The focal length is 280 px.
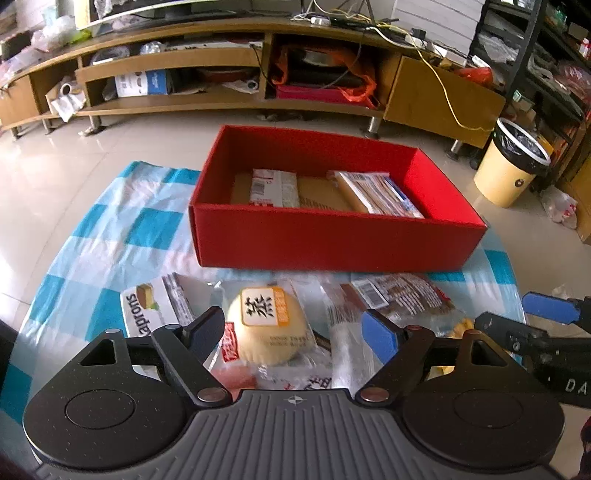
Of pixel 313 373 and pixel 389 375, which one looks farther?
pixel 313 373

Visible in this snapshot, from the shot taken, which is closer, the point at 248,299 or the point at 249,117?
the point at 248,299

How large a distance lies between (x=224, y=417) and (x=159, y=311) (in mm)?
173

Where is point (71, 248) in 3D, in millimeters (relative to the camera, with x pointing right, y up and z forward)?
(-254, 2, 238)

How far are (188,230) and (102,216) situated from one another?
0.121 m

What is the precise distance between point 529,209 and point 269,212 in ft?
4.152

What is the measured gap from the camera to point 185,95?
0.796 metres

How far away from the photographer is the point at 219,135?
0.967 feet

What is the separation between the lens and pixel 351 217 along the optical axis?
8.46 inches

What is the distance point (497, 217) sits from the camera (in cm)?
80.1

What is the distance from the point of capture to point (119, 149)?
2.560ft

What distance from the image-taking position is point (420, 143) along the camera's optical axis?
997 mm

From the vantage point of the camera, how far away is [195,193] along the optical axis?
206 millimetres

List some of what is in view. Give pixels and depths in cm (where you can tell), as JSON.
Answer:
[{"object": "brown packet", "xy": [402, 295], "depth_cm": 23.4}, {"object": "red box", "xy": [332, 236], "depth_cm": 22.9}, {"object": "checked cloth", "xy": [110, 236], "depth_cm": 25.6}, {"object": "low wooden TV stand", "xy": [236, 66]}, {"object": "yellow bin", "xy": [509, 166], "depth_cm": 70.7}, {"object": "round bun", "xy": [271, 325], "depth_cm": 17.5}]

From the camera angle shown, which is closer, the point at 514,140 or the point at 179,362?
the point at 179,362

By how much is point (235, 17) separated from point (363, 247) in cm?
95.4

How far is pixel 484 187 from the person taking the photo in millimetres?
852

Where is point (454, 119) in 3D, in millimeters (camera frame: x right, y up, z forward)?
(542, 443, 747)
